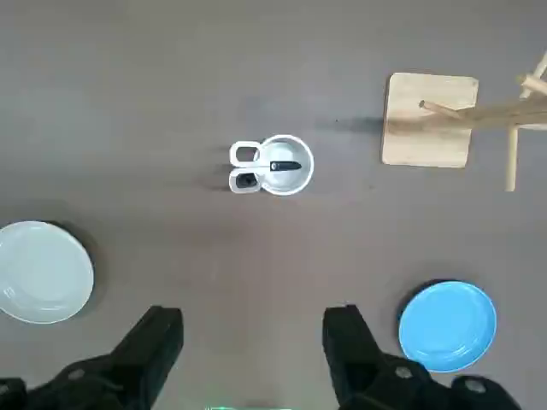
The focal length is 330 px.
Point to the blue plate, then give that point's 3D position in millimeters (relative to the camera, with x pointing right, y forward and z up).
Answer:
(446, 325), at (347, 669, -238)

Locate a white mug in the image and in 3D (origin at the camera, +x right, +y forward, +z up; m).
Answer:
(299,181), at (0.039, 0.553, 0.045)

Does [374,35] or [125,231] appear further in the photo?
[125,231]

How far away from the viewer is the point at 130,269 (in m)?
0.632

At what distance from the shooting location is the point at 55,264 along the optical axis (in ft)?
2.026

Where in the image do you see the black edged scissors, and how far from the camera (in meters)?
(245,167), 0.514 meters

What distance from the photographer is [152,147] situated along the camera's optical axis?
0.592 m

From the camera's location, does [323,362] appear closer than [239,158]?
No

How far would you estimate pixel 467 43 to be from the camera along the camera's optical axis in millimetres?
577

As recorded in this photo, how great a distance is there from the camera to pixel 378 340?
0.677 meters

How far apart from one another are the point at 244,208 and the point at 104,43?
1.215 ft

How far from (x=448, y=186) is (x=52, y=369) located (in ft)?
2.834

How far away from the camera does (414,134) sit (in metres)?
0.592

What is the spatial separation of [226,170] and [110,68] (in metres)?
0.263

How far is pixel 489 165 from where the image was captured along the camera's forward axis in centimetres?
61.8

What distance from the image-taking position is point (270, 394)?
2.273 feet

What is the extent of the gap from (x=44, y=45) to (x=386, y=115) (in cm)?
59.9

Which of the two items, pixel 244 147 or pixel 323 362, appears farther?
pixel 323 362

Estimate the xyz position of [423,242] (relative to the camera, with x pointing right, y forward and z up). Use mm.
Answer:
(287, 642, -66)

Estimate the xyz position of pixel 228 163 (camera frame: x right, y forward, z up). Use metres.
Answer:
(-0.086, 0.602, 0.082)
